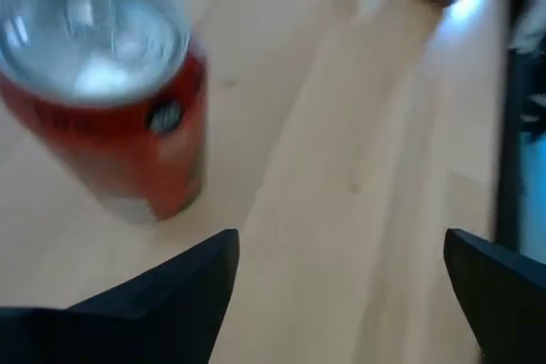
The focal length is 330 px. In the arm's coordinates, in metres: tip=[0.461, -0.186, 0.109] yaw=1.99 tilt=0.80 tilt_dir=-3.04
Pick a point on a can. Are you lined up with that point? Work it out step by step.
Can: pixel (113, 111)
Going straight down, the gripper lands at: (269, 281)
Error right in the picture: about -0.074 m
Error up in the picture: about 0.034 m
Picture right, in the arm's axes = (cos(yaw), sin(yaw)) = (cos(1.99), sin(1.99)) = (-0.407, 0.913)
Picture up, in the arm's axes = (-sin(yaw), cos(yaw)) = (-0.913, -0.407)
Move = error right * picture right + error up * picture up = -0.074 * (-0.407, 0.913) + 0.034 * (-0.913, -0.407) = (-0.001, -0.081) m
New position = tip + move = (0.461, -0.186) + (-0.001, -0.081) = (0.460, -0.267) m
Length of the move = sqrt((-0.001)^2 + (-0.081)^2) = 0.081 m
Lined up (within 0.02 m)? 0.081 >= 0.02, so no
